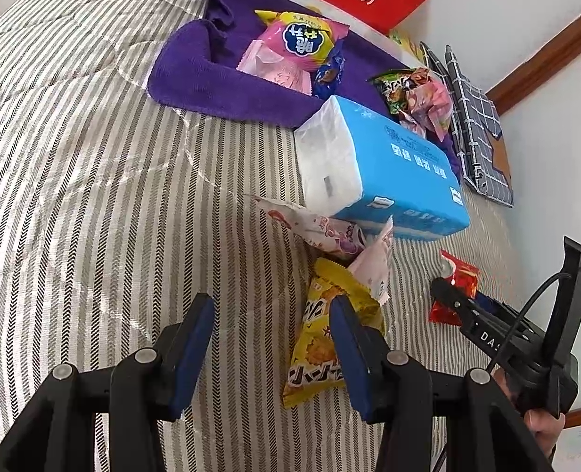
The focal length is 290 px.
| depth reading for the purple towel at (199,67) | 16.3 centimetres |
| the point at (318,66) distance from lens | 24.7 centimetres |
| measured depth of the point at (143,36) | 19.1 centimetres |
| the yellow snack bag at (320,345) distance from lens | 14.5 centimetres |
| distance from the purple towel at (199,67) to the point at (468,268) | 29.4 centimetres |
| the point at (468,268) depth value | 25.1 centimetres |
